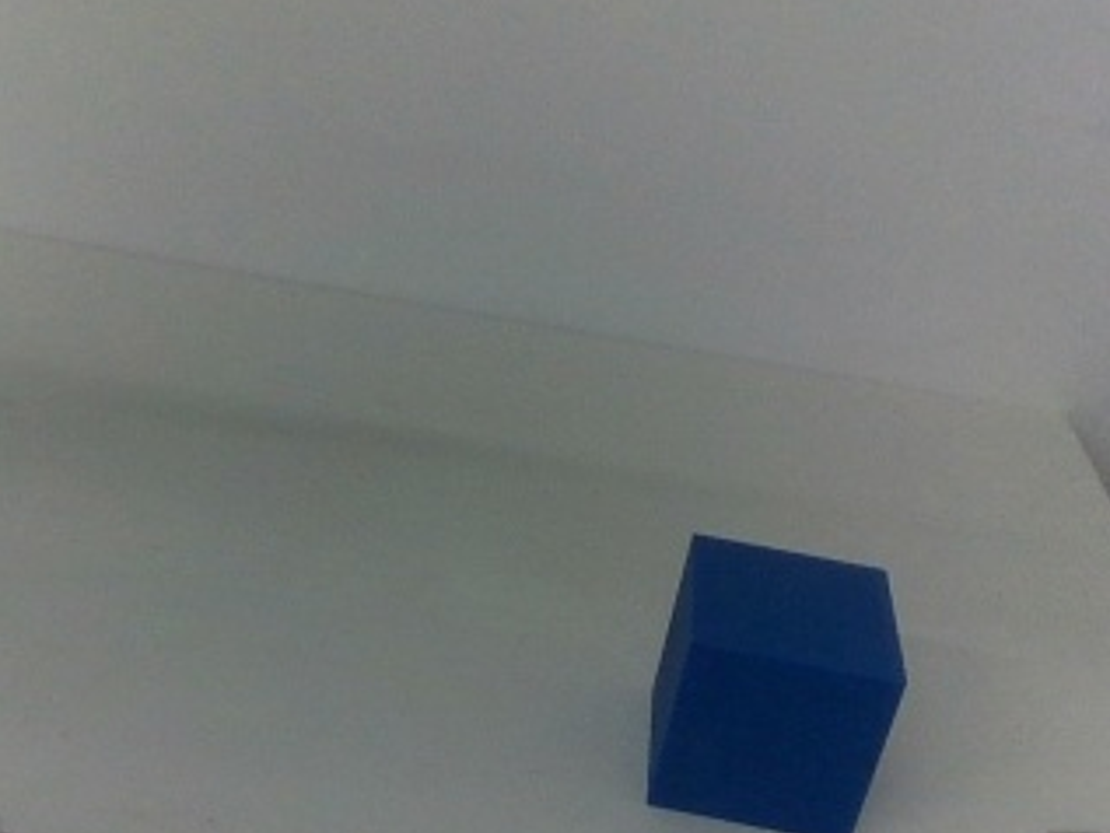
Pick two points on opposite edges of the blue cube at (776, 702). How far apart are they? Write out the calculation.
Physical span ≈ 6.7 cm
Edge pixels: (751, 825), (806, 558)
Span in the image = √((806 - 751)² + (825 - 558)²) = 273 px
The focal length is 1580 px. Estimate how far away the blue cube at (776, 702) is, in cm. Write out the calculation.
Depth = focal length × physical span / span in the image = 1580 × 6.7 / 273 = 38.8 cm
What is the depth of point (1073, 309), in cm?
60.2
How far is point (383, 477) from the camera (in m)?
0.510
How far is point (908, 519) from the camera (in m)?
0.536
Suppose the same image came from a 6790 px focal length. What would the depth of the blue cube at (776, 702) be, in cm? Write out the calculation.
Depth = focal length × physical span / span in the image = 6790 × 6.7 / 273 = 166.6 cm
